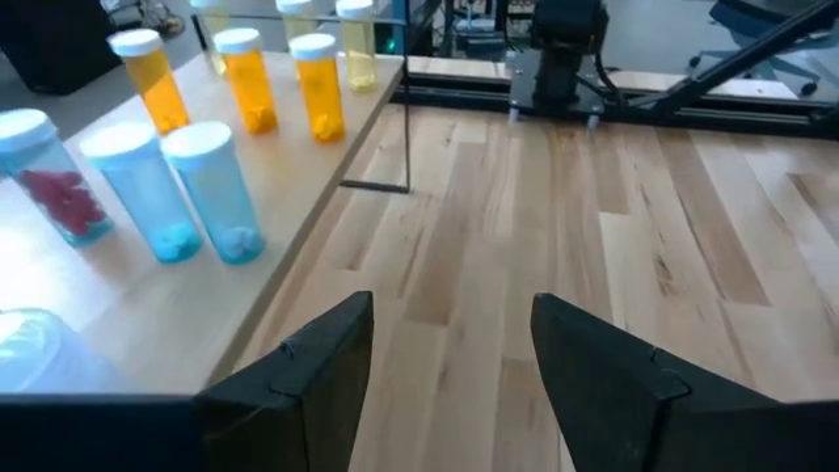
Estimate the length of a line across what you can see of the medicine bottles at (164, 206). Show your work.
Actual size ≈ 6.4 cm
Edges: (108, 127), (196, 251)
Size in pixels = √((196 - 108)² + (251 - 127)²) = 152 px
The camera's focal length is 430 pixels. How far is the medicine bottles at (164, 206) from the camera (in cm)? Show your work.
Distance = focal length · actual size / size in pixels = 430 · 6.4 / 152 = 18.1 cm
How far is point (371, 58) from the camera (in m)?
0.329
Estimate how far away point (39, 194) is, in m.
0.190
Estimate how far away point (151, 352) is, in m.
0.166
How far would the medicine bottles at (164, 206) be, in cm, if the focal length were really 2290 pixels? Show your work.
Distance = focal length · actual size / size in pixels = 2290 · 6.4 / 152 = 96.4 cm
